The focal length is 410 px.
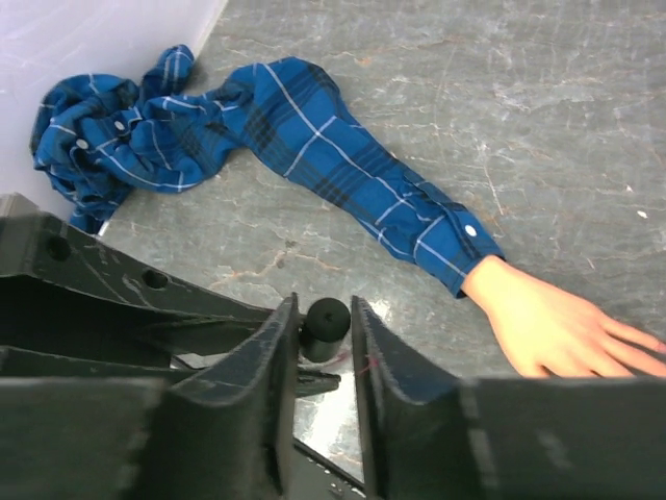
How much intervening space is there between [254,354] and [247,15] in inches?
25.01

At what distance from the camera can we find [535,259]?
1.309ft

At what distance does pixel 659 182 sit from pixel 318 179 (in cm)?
33.0

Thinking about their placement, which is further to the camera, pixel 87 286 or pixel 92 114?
pixel 92 114

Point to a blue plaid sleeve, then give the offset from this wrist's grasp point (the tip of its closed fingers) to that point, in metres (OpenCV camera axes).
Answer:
(343, 168), offset (0.016, -0.110, 0.289)

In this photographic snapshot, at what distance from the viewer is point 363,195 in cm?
42.9

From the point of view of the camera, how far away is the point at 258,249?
497 millimetres

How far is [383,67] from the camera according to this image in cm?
50.3

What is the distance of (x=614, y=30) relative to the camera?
1.401ft

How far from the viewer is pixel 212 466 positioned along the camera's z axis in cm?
5.2

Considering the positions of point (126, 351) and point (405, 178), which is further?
point (405, 178)

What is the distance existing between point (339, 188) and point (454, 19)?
261 millimetres

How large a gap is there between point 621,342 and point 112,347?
38.5cm

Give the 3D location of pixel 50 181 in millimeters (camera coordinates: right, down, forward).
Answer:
(-393, -97, 565)

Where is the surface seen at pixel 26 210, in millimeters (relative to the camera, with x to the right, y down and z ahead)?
(-90, -12, 119)

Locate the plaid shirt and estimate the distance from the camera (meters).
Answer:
(105,136), 0.506 meters

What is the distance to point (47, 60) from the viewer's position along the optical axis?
1.664 feet

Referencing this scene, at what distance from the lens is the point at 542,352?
34.9 cm
